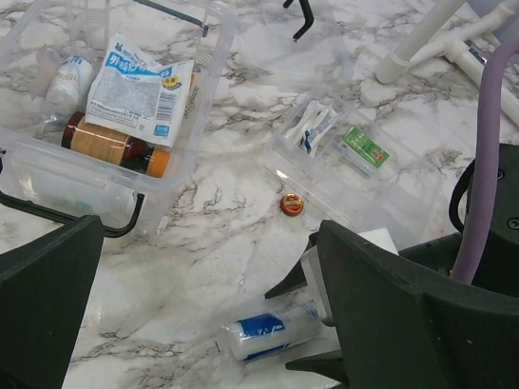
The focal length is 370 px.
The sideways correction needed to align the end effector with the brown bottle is eleven centimetres to the left.
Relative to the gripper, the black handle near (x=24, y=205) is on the left.
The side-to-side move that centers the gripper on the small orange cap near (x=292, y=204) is eight centimetres to the right.
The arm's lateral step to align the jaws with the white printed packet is eight centimetres to the left.
